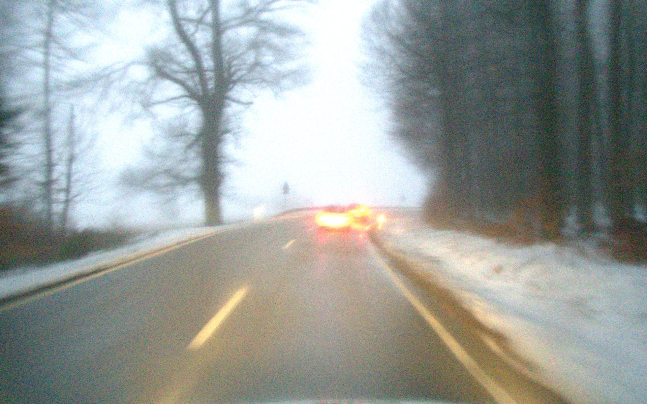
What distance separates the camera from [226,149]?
37.6 m

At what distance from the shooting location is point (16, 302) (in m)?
7.82

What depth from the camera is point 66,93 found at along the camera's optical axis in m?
18.4

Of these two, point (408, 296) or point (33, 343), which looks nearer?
point (33, 343)

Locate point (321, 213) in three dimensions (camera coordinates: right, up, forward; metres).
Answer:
(-0.39, -0.78, 29.79)

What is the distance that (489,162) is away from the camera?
24.6m

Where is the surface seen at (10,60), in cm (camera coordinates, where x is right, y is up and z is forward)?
(-838, 347, 1432)

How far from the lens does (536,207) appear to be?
716 inches

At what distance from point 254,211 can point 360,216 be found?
1042 centimetres

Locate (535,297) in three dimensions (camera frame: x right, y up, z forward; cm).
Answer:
(417, -189, 1099)

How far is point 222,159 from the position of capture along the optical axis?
124 ft

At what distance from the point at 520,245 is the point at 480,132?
5.48 meters

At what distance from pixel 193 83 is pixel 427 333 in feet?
111

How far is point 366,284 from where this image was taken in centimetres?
1081

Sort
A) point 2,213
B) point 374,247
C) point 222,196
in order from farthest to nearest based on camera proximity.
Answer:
point 222,196 → point 374,247 → point 2,213

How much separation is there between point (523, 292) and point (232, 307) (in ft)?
22.0

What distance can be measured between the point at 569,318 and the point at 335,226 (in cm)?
2090

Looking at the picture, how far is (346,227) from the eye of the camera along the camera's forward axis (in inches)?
1170

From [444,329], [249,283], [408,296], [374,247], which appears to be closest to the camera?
[444,329]

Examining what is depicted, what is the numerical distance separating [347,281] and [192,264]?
4.08m

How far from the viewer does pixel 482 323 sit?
722 cm

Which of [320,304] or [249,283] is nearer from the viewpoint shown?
[320,304]
